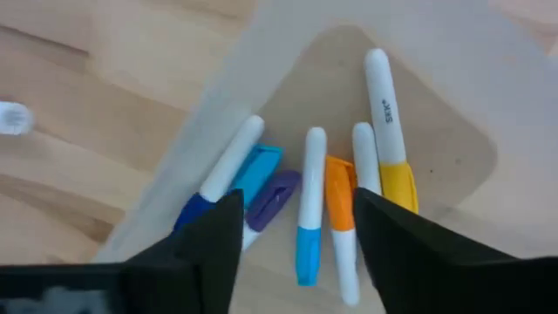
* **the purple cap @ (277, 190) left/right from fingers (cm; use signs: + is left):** 1.0
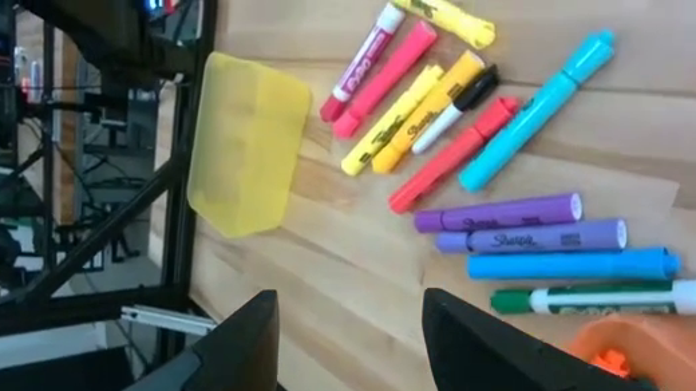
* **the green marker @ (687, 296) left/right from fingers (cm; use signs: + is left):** -18.1
